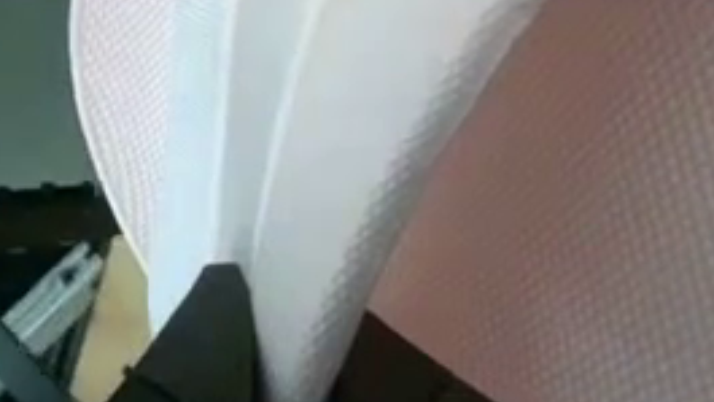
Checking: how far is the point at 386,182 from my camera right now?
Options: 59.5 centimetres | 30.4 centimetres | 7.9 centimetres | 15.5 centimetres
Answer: 7.9 centimetres
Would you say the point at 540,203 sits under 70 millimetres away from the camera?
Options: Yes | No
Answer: No
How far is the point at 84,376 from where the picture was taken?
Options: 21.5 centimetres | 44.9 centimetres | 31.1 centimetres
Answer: 44.9 centimetres
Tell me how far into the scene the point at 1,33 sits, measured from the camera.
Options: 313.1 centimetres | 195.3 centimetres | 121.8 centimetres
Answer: 195.3 centimetres
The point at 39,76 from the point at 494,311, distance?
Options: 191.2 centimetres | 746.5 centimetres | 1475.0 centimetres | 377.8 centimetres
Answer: 191.2 centimetres
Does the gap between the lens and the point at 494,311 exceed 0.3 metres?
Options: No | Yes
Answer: No
